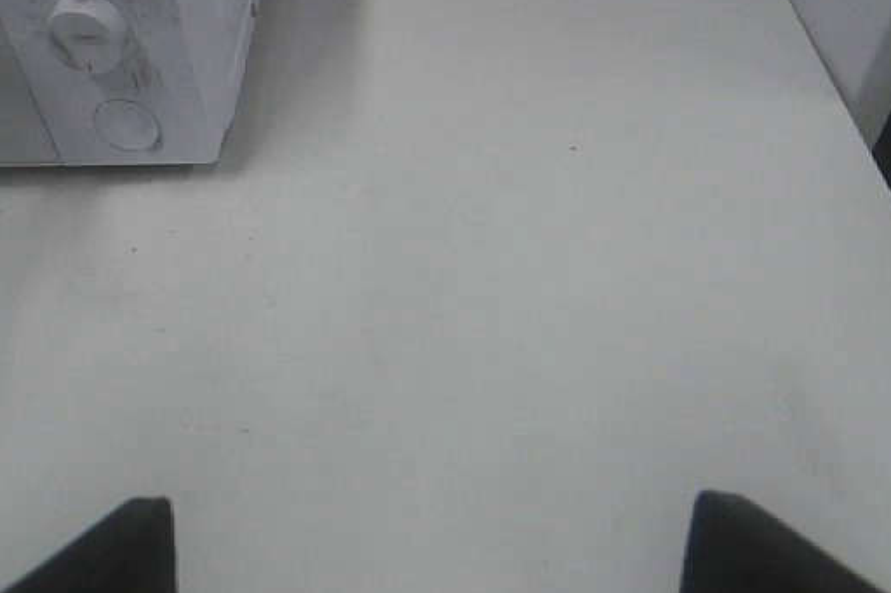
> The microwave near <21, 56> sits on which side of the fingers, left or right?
left
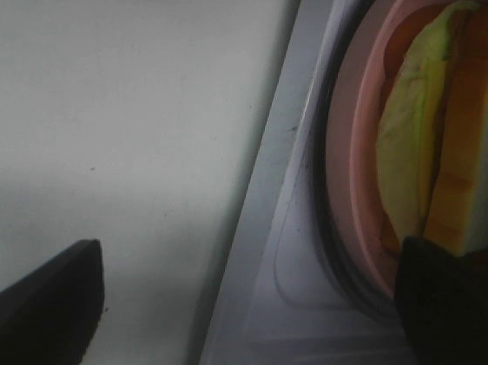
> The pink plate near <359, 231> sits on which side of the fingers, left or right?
right
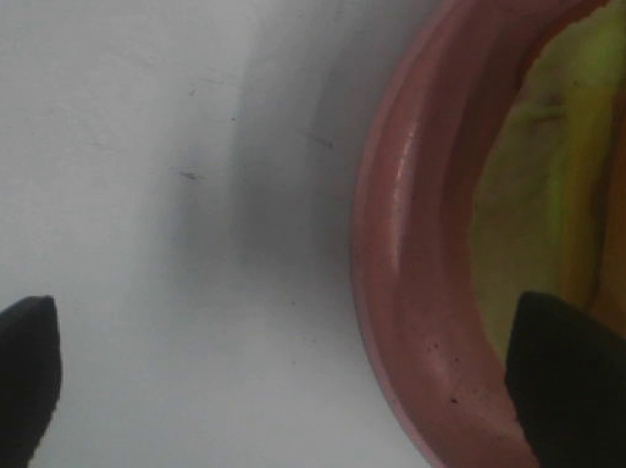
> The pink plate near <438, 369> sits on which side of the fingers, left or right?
right
